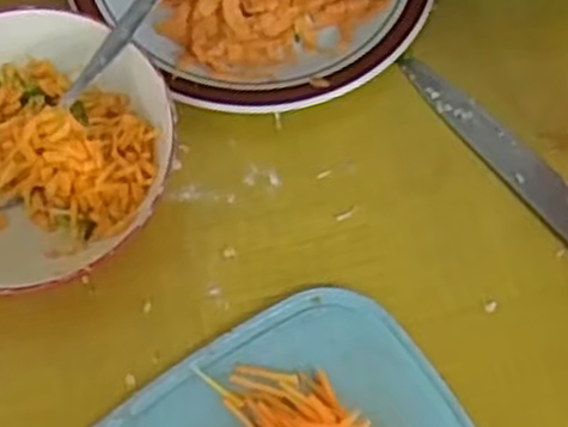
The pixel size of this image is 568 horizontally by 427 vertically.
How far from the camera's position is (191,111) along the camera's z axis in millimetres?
589

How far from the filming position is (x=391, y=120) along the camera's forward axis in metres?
0.600

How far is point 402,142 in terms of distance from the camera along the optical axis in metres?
0.596

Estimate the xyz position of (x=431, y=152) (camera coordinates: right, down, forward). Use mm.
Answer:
(92, -38, 593)

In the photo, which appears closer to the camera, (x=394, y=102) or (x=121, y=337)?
(x=121, y=337)

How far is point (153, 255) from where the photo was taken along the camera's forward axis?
1.826 ft

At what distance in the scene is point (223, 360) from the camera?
1.753ft

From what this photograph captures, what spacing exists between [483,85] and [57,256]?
292mm

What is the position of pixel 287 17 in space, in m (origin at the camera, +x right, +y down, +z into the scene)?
(0.002, -0.127, 0.601)

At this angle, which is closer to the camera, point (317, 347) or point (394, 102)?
point (317, 347)

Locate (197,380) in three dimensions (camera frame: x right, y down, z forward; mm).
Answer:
(-48, 93, 528)

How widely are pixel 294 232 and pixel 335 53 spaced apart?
0.120 metres

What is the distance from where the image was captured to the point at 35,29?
56.6 cm

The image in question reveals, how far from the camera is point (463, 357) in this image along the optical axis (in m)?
0.549

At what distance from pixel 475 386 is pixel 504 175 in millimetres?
132

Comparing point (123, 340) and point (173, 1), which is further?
point (173, 1)

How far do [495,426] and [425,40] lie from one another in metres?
0.249

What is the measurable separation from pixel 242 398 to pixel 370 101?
207 mm

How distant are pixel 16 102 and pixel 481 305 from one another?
0.995 ft

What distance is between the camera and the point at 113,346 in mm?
534

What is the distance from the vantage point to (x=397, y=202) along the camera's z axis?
0.581 metres
